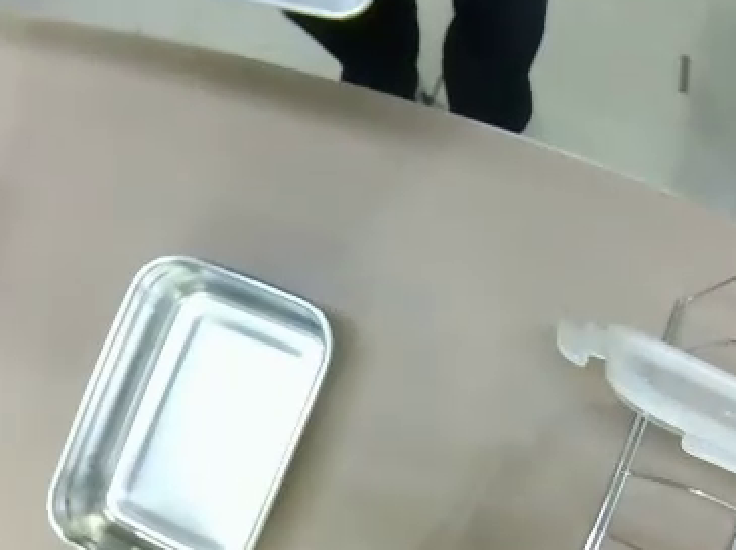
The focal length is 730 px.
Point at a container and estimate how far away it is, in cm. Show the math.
Position in the image: (214, 357)
Opposite edges: (88, 389), (286, 469)
Apparent size = √((286 − 88)² + (469 − 389)²) = 214 px
Physical size ≈ 12.8 cm
Distance = focal length × physical size ÷ apparent size = 730 × 12.8 ÷ 214 = 43.7 cm
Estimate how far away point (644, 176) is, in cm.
127.7
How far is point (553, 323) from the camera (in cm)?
42.1
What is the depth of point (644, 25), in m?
1.297
